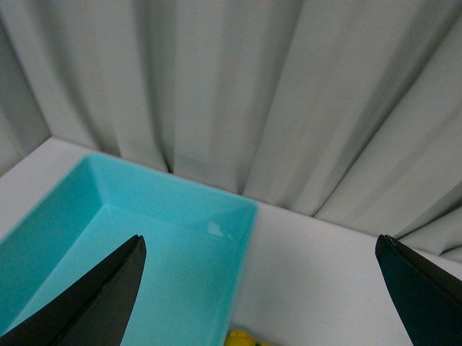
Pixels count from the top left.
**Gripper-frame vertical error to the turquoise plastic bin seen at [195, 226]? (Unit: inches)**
8.5 inches down.

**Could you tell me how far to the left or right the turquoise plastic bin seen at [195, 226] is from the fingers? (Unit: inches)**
2.5 inches left.

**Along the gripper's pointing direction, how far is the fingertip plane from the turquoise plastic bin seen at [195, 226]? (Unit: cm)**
26.7 centimeters.

